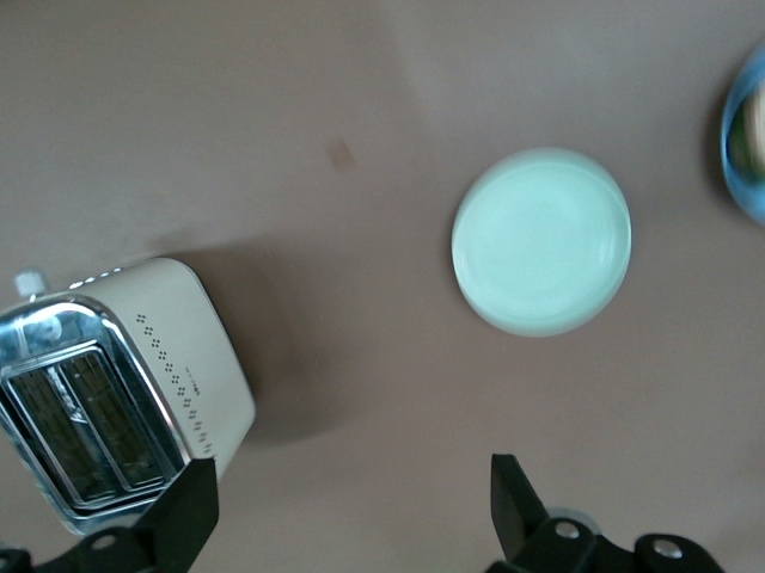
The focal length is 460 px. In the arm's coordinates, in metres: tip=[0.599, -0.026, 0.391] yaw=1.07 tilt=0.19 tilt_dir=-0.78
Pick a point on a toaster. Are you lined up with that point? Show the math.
Toaster: at (114, 389)
Spot straight below the gripper: (394, 252)
Error right in the image: about -0.250 m
Error up in the image: about -0.089 m
Image right, in the arm's axes = (cos(yaw), sin(yaw)) = (cos(1.07), sin(1.07)) = (0.480, 0.877)
Image up, in the arm's axes = (-sin(yaw), cos(yaw)) = (-0.877, 0.480)
Move = error right * image right + error up * image up = -0.250 * (0.480, 0.877) + (-0.089) * (-0.877, 0.480) = (-0.042, -0.262) m
Goal = tip + move = (0.599, -0.026) + (-0.042, -0.262) = (0.557, -0.288) m
Length of the move = sqrt((-0.042)^2 + (-0.262)^2) = 0.265 m
Lined up (within 0.02 m)? 0.265 >= 0.02, so no
